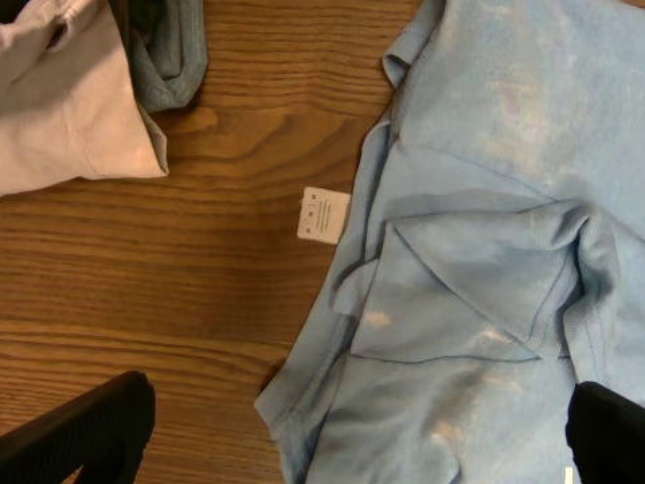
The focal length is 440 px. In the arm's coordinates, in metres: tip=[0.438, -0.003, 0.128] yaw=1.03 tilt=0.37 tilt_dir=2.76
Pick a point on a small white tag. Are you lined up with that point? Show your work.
Small white tag: at (325, 203)
Spot straight below the gripper: (377, 295)
Gap right in the image: about -0.027 m
Gap up in the image: about 0.042 m
Image right, in the arm's axes = (cos(yaw), sin(yaw)) = (cos(1.03), sin(1.03)) = (0.515, 0.857)
Image up, in the arm's axes = (-sin(yaw), cos(yaw)) = (-0.857, 0.515)
Move = gap right * image right + gap up * image up = -0.027 * (0.515, 0.857) + 0.042 * (-0.857, 0.515) = (-0.050, -0.002) m
Target = tip + move = (0.438, -0.003) + (-0.050, -0.002) = (0.388, -0.005) m
Length of the move = sqrt((-0.050)^2 + (-0.002)^2) = 0.050 m
Lined up (within 0.02 m)? 0.050 >= 0.02, so no
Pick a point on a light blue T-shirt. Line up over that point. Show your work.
Light blue T-shirt: at (565, 254)
Spot straight below the gripper: (377, 295)
Gap right in the image: about 0.086 m
Gap up in the image: about 0.019 m
Image right, in the arm's axes = (cos(yaw), sin(yaw)) = (cos(1.03), sin(1.03)) = (0.515, 0.857)
Image up, in the arm's axes = (-sin(yaw), cos(yaw)) = (-0.857, 0.515)
Move = gap right * image right + gap up * image up = 0.086 * (0.515, 0.857) + 0.019 * (-0.857, 0.515) = (0.028, 0.083) m
Target = tip + move = (0.438, -0.003) + (0.028, 0.083) = (0.466, 0.080) m
Length of the move = sqrt(0.028^2 + 0.083^2) = 0.088 m
Lined up to begin with (within 0.02 m)? 0.088 >= 0.02, so no
